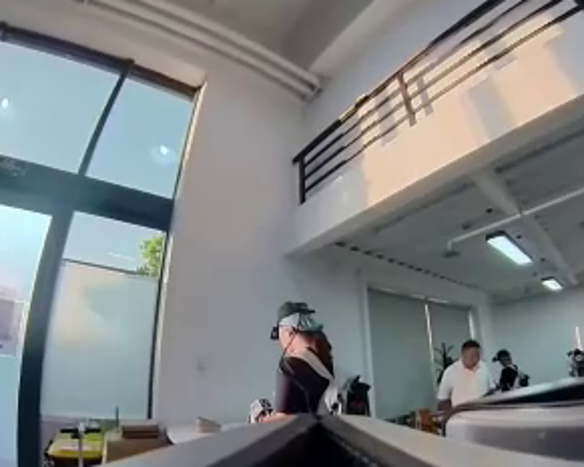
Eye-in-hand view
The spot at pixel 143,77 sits 3.1 m from the camera.
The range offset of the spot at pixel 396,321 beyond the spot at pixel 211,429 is 2.1 m.
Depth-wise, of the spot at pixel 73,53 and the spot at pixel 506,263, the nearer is the spot at pixel 73,53.
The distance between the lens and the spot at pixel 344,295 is 3.3 m.
